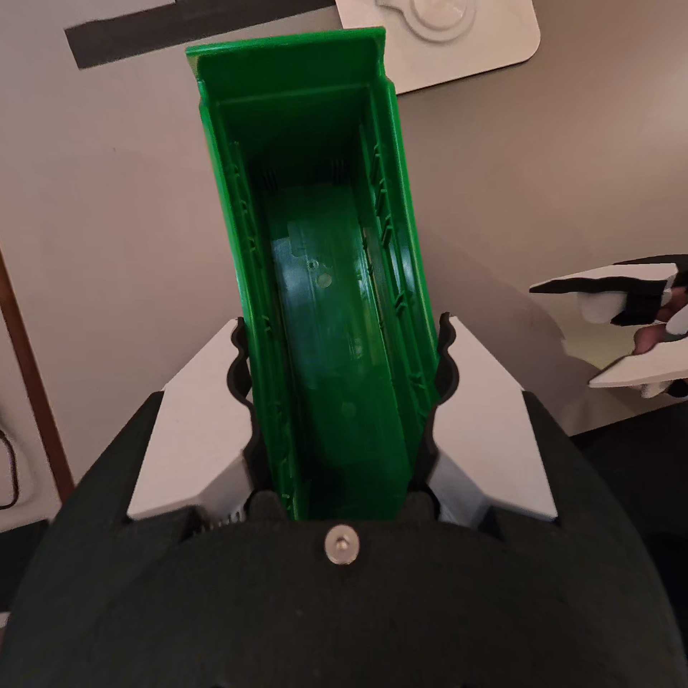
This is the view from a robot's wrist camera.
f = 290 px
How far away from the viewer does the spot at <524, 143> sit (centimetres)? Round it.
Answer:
The camera is 35 centimetres from the spot at <524, 143>.
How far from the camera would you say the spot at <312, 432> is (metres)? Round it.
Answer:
It's roughly 0.22 metres from the lens.
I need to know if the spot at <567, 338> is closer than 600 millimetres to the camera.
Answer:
yes
